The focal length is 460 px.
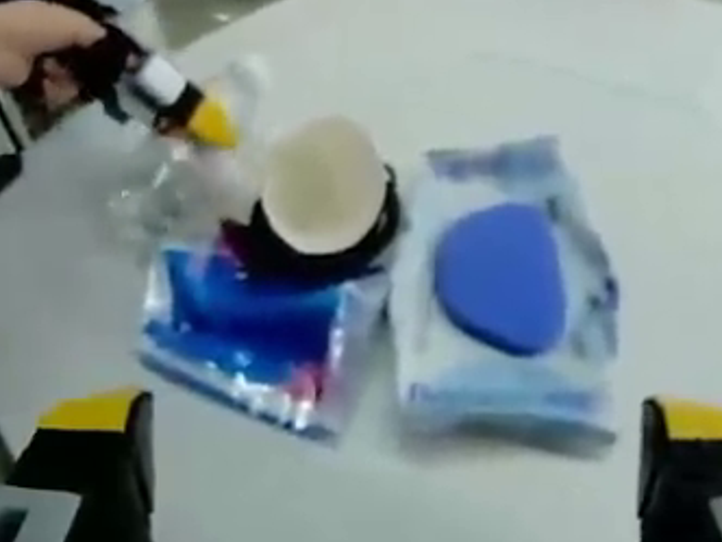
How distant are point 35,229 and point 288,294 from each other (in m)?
0.295

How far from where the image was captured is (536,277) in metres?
0.250

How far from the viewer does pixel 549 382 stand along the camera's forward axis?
0.673 feet

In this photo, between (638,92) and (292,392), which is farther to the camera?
(638,92)

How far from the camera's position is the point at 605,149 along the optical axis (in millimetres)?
338

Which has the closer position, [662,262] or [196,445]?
[196,445]

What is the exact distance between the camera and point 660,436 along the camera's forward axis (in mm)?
82

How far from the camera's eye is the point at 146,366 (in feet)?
0.840

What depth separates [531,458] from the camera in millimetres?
195

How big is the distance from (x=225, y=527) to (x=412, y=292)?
0.520 ft

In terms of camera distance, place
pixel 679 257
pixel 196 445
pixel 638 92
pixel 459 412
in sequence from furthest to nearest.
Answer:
pixel 638 92, pixel 679 257, pixel 196 445, pixel 459 412

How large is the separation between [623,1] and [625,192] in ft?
1.884

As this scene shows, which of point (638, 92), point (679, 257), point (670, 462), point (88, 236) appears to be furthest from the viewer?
point (638, 92)

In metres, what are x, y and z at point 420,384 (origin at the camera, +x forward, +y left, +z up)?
(0.209, -0.027, -0.053)

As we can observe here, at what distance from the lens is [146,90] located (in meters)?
0.253

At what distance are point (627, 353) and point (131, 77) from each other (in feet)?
1.093

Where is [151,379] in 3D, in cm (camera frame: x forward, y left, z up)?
(25.0, 12.4, -6.8)

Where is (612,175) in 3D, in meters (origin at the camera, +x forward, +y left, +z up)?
(0.315, -0.194, 0.069)

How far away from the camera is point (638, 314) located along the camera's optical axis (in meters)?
0.233

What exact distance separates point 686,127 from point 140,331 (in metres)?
0.487

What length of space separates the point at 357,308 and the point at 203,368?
0.095m

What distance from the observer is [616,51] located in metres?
0.467

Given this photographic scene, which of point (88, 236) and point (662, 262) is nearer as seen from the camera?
point (662, 262)
